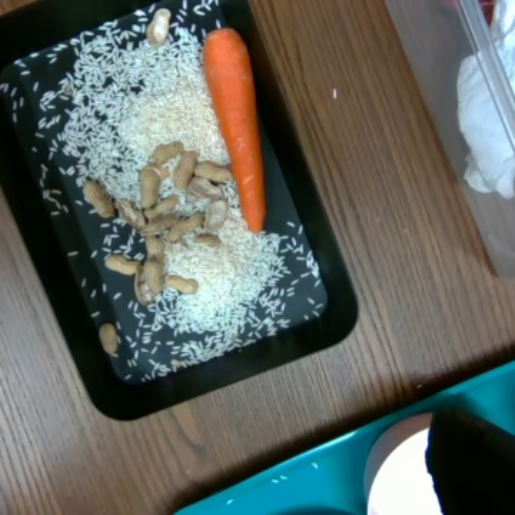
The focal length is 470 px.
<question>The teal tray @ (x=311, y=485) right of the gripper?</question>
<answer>Yes</answer>
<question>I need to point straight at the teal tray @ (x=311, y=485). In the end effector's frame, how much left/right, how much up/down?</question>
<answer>Right 77 millimeters / down 234 millimeters.</answer>
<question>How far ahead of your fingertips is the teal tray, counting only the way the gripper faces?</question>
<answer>167 millimeters.</answer>
